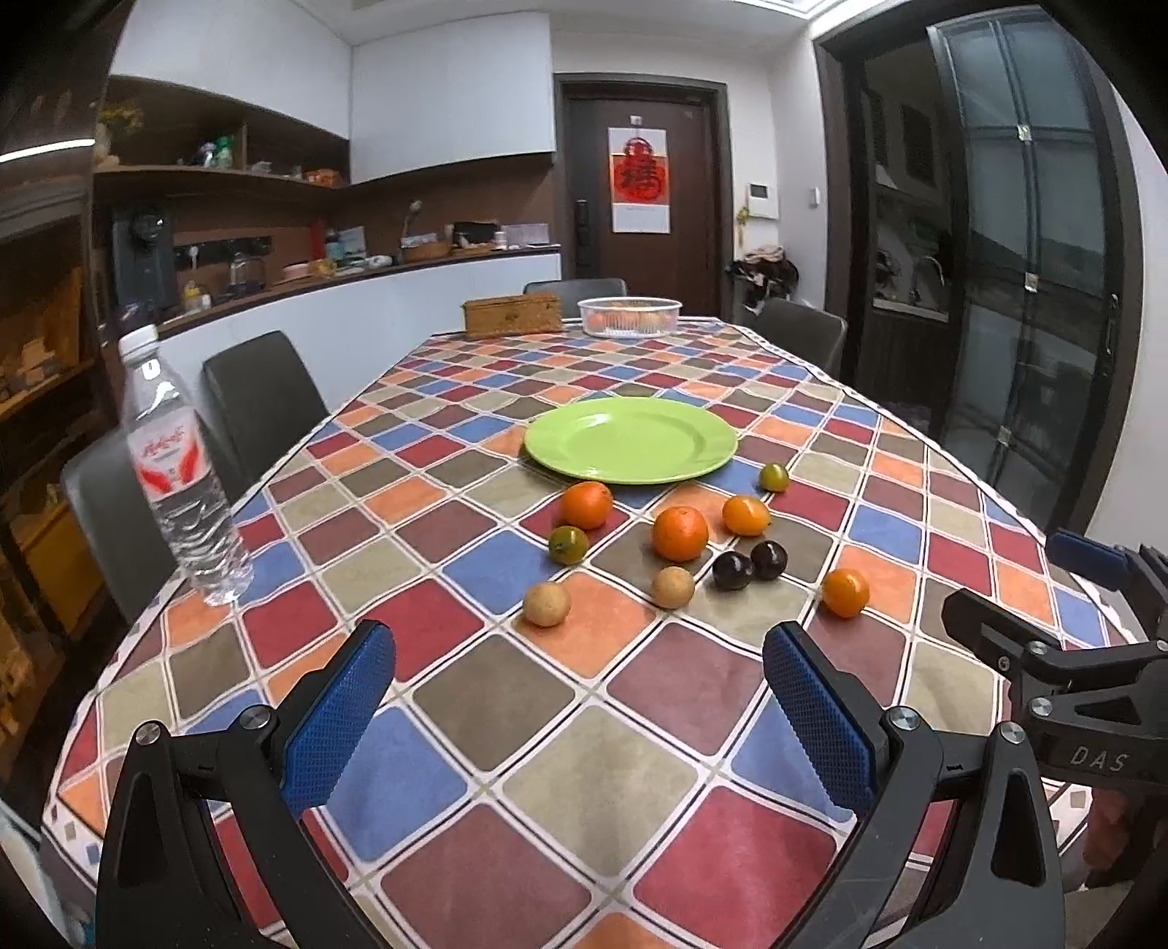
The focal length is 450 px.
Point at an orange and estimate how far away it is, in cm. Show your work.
Location: (679, 528)
Edge pixels: (652, 534), (709, 534)
Apparent size = 709 − 652 = 57 px
Physical size ≈ 4.0 cm
Depth = focal length × physical size ÷ apparent size = 450 × 4.0 ÷ 57 = 31.6 cm
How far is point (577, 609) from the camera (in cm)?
27.3
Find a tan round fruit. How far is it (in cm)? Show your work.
Location: (545, 604)
Edge pixels: (523, 600), (569, 609)
Apparent size = √((569 − 523)² + (609 − 600)²) = 47 px
Physical size ≈ 2.7 cm
Depth = focal length × physical size ÷ apparent size = 450 × 2.7 ÷ 47 = 25.9 cm
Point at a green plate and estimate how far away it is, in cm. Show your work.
Location: (614, 439)
Edge pixels: (525, 440), (736, 440)
Apparent size = 736 − 525 = 211 px
Physical size ≈ 21.5 cm
Depth = focal length × physical size ÷ apparent size = 450 × 21.5 ÷ 211 = 45.9 cm
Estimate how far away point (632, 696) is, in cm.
21.6
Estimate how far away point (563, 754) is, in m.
0.188
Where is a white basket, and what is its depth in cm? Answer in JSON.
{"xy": [618, 317], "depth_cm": 98.0}
